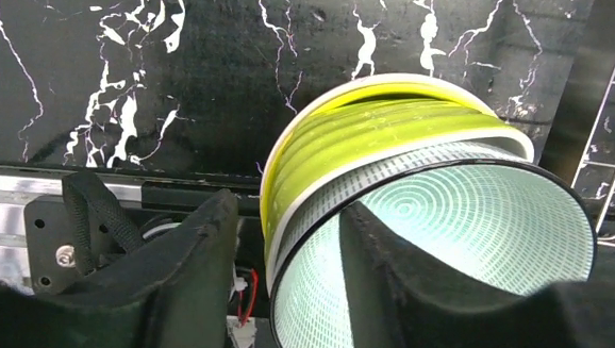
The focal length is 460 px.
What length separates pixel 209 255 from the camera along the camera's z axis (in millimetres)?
96

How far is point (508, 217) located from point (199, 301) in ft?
0.435

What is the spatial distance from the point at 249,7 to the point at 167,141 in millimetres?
89

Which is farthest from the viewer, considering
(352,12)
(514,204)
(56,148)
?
(56,148)

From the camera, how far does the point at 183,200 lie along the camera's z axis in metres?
0.278

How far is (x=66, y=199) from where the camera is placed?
0.248 meters

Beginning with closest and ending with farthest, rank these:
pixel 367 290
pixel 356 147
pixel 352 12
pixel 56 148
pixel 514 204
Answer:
pixel 367 290 < pixel 356 147 < pixel 514 204 < pixel 352 12 < pixel 56 148

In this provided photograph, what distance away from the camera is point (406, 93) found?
0.179 metres

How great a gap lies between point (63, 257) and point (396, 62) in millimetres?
238

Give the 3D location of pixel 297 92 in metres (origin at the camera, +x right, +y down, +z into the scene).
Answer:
(-0.006, -0.046, 0.255)

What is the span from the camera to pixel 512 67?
0.251 metres

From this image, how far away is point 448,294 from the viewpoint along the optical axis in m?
0.074

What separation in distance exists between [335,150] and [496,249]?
8.3cm

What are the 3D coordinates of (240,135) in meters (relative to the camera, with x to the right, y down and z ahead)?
(-0.038, -0.022, 0.263)

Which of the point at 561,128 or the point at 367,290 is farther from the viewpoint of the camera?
the point at 561,128

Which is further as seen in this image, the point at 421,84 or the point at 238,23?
the point at 238,23

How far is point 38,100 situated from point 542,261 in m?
0.267

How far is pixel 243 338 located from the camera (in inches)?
12.11

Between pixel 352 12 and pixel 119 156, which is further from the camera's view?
pixel 119 156

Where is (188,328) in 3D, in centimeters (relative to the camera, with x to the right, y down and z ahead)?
(-2.0, 2.6, 7.8)

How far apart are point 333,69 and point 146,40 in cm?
10.4

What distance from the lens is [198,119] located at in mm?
261

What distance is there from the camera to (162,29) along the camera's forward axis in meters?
0.244
